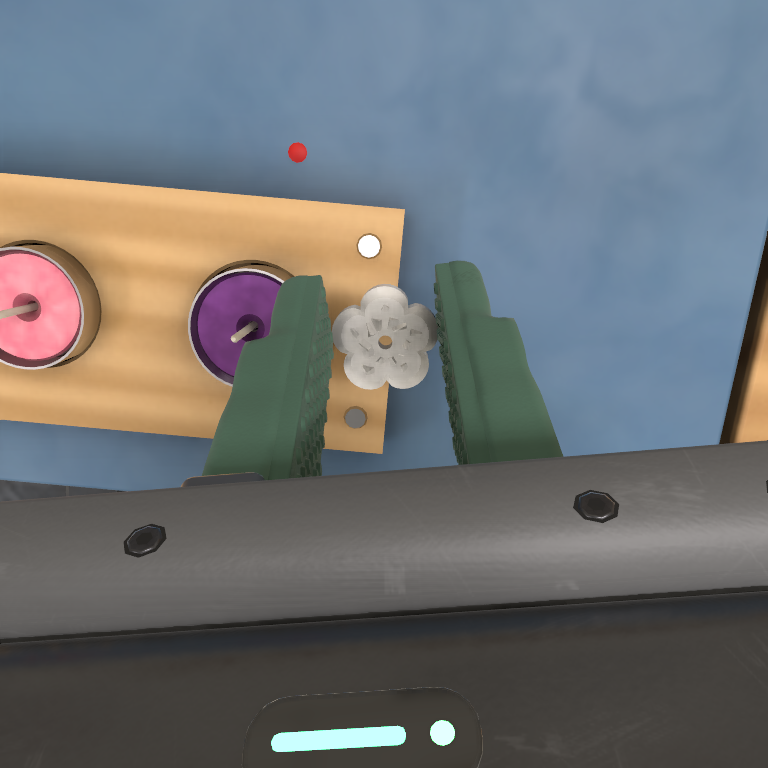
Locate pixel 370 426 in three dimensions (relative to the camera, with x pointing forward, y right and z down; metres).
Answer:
(0.217, -0.005, 0.014)

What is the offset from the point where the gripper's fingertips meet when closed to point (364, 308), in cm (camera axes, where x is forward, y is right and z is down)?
(-0.3, -0.4, 0.1)

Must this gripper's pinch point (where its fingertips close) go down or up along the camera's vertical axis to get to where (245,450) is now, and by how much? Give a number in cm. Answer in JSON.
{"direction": "down", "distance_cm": 3.1}

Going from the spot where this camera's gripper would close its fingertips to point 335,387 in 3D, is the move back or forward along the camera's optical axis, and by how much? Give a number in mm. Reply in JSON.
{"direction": "forward", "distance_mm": 51}

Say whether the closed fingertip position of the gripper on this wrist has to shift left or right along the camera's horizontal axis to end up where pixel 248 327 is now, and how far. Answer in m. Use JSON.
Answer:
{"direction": "left", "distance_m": 0.041}

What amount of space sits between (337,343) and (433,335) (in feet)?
0.079

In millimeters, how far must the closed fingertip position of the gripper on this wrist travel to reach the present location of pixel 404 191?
66

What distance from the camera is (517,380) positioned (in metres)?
0.113

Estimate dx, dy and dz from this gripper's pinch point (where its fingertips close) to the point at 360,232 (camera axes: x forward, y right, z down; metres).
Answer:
(0.038, -0.007, -0.027)

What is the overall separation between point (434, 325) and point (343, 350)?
2.4cm

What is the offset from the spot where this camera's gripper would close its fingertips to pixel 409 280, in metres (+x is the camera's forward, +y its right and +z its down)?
(0.057, 0.009, -0.015)

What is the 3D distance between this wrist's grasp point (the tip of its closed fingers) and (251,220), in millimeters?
64

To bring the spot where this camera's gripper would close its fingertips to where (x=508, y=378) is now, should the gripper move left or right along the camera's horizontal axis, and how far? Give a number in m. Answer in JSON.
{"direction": "right", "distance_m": 0.022}

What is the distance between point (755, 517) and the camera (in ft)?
0.221

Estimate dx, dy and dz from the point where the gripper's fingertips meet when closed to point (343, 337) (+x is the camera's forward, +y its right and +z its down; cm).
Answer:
(-0.1, -1.0, 0.8)

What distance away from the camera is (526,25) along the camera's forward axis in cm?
19.9

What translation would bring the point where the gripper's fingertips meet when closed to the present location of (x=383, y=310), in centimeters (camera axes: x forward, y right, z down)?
(-0.3, 0.0, 0.2)

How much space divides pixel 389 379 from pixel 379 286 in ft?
0.077

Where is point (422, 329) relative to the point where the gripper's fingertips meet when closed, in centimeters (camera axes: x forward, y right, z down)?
(-0.2, 1.0, 0.6)

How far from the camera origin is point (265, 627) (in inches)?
2.50
